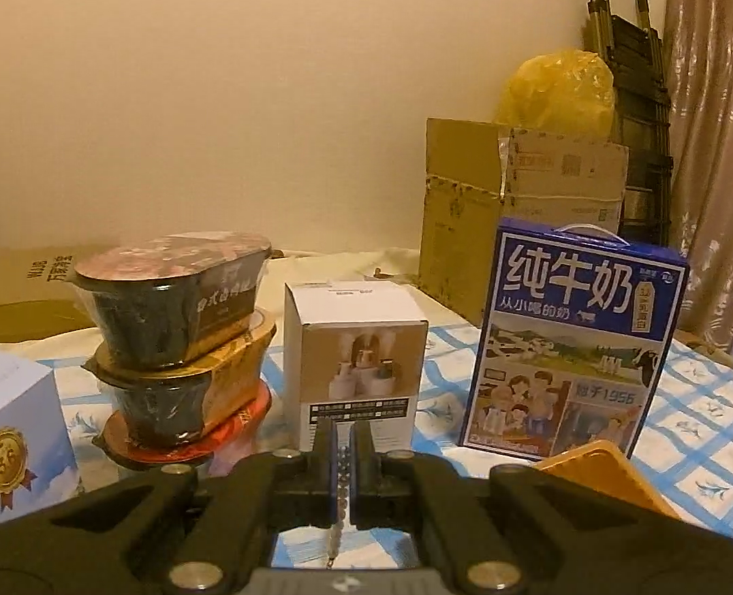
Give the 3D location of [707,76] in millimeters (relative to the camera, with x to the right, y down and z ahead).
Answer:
(1338, -862, 1511)

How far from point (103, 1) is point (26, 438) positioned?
3.480 ft

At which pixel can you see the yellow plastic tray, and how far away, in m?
(597, 474), 0.456 m

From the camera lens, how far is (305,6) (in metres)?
1.131

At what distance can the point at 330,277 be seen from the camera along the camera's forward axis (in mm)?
1205

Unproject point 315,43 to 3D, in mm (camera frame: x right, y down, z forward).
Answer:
(-126, -648, 1176)

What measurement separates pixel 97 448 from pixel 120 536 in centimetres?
56.8

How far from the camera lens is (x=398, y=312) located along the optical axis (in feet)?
1.772

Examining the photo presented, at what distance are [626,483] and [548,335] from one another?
194mm

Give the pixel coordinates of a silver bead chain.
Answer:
[341,487]

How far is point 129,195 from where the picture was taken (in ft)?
3.593

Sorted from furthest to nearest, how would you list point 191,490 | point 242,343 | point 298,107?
point 298,107 → point 242,343 → point 191,490

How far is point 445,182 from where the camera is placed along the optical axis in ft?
3.527

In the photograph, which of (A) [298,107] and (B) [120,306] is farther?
(A) [298,107]

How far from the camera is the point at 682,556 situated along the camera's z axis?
0.183 feet

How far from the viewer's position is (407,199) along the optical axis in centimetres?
144.3

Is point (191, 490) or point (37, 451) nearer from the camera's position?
point (191, 490)

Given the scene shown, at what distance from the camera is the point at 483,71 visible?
142.0 cm

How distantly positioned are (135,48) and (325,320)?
91.1cm
